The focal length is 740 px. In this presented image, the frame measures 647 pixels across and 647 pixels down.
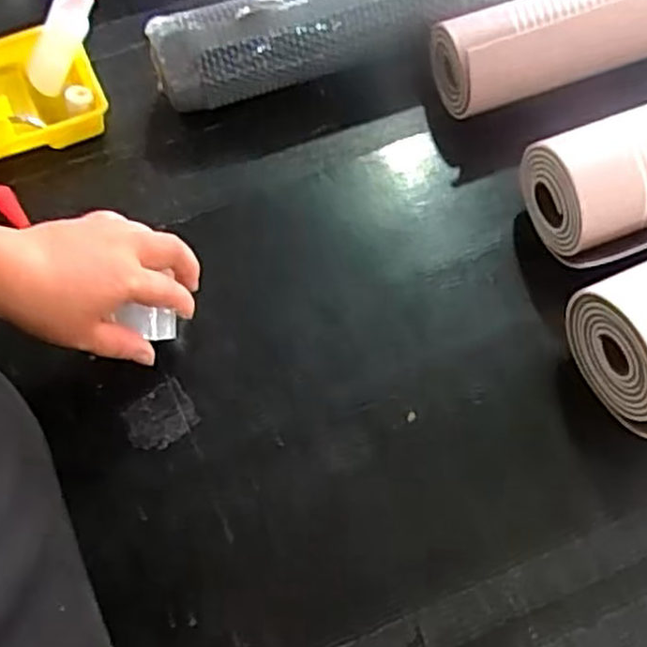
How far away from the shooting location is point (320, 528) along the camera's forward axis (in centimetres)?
51.7

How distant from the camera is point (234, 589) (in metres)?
0.501

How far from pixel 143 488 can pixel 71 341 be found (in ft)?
0.390

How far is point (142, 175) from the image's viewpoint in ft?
2.197

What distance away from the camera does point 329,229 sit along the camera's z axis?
0.641m

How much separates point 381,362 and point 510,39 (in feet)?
0.938

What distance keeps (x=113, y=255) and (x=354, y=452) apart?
0.716ft

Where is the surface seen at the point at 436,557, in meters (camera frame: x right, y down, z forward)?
(0.079, 0.165, 0.506)

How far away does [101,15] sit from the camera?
0.770m

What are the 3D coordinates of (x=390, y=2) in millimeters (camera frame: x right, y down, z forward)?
(59, -278, 667)

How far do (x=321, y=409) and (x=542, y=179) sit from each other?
24.7 cm

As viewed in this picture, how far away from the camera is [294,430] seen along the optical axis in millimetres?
548

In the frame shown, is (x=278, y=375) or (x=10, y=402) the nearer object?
(x=10, y=402)

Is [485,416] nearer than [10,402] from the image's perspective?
No

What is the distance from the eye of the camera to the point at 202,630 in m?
0.490

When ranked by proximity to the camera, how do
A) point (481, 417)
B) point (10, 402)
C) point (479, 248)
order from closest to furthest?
point (10, 402) < point (481, 417) < point (479, 248)

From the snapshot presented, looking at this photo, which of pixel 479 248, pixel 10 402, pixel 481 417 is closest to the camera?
pixel 10 402

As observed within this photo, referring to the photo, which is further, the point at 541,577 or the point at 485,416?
the point at 485,416

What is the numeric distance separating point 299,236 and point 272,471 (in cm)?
20.7

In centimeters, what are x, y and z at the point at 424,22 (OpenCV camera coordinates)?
(8.9, -26.3, 67.3)

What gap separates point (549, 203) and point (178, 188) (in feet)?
1.030

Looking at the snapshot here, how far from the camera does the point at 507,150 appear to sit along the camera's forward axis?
0.670m

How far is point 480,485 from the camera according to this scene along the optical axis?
52.6 centimetres
